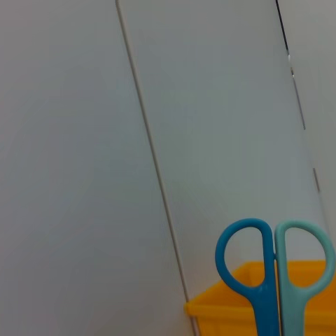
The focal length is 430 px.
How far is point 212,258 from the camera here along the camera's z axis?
50.7 cm

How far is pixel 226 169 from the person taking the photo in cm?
55.8

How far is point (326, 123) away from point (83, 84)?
1.592 feet

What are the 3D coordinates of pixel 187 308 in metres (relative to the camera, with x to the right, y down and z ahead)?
(0.020, 0.149, 0.453)

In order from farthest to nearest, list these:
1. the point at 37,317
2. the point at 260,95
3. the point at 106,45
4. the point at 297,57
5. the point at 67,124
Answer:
the point at 297,57 > the point at 260,95 > the point at 106,45 > the point at 67,124 > the point at 37,317

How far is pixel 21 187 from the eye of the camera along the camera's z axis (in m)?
0.339

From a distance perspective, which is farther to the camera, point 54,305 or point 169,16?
point 169,16

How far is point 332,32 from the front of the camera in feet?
2.306

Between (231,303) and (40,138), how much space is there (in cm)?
29.6

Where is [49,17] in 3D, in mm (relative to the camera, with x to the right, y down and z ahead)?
(-105, -134, 385)

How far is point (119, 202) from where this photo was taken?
411 millimetres

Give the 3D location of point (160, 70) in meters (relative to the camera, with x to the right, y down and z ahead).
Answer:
(-0.009, -0.112, 0.488)

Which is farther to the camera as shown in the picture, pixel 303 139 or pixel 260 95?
pixel 303 139

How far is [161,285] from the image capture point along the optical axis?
1.432ft

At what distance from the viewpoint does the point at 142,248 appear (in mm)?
425

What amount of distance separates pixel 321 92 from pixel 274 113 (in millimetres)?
111

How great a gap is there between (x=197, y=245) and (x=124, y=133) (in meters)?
0.158

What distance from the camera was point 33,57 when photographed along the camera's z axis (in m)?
0.366

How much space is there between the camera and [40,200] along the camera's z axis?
35.0 cm

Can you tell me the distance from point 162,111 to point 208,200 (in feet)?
0.403

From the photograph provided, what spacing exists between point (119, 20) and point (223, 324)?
33.3cm

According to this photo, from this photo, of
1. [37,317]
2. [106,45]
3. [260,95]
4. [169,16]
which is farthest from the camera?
[260,95]

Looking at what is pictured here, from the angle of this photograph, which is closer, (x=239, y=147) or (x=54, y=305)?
(x=54, y=305)
